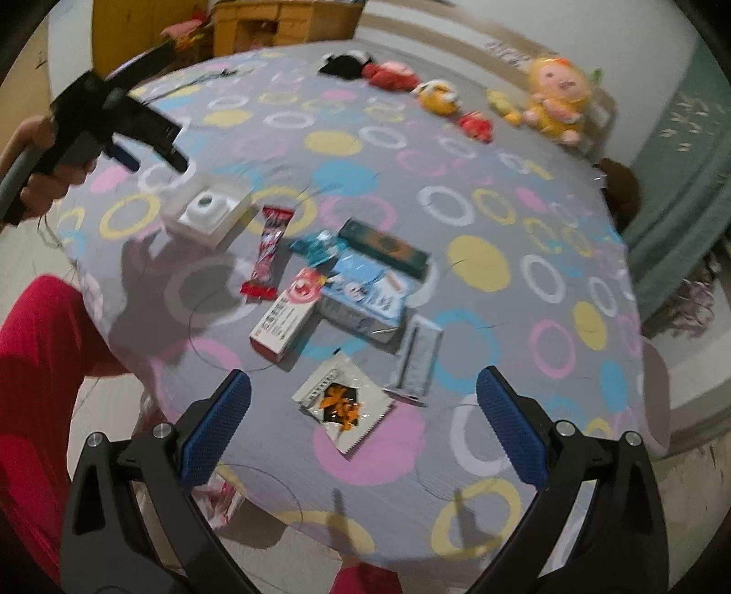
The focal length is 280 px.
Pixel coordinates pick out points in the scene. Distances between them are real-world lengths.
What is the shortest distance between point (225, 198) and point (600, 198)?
1.333 m

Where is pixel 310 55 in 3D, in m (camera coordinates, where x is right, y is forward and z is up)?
(-0.260, 0.954, 1.121)

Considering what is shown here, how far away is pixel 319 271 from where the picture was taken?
0.326 metres

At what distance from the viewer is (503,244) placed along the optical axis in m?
0.448

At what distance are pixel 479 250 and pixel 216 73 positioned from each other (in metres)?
1.046

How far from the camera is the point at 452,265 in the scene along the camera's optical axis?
388 mm

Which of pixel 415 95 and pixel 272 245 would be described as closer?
pixel 272 245

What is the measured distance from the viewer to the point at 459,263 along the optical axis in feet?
1.288

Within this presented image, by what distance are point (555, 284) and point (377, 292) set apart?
0.365 metres

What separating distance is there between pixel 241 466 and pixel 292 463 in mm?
48

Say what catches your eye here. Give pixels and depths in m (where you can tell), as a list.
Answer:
- green curtain [685, 174]
- red candy wrapper [270, 249]: 0.294 m
- dark green box [389, 247]: 0.354 m
- blue carton [366, 299]: 0.275 m
- silver sachet [416, 359]: 0.290 m
- tray [208, 211]: 0.313 m

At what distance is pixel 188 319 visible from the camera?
0.830 ft

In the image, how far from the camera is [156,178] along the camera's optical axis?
347 mm

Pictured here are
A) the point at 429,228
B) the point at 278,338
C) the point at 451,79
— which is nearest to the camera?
the point at 278,338

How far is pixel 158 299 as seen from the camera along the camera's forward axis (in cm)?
25.3

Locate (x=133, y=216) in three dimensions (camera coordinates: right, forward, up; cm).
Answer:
(-34.3, 29.8, 11.4)

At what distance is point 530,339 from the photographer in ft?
1.145

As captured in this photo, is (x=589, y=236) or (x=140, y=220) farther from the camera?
(x=589, y=236)
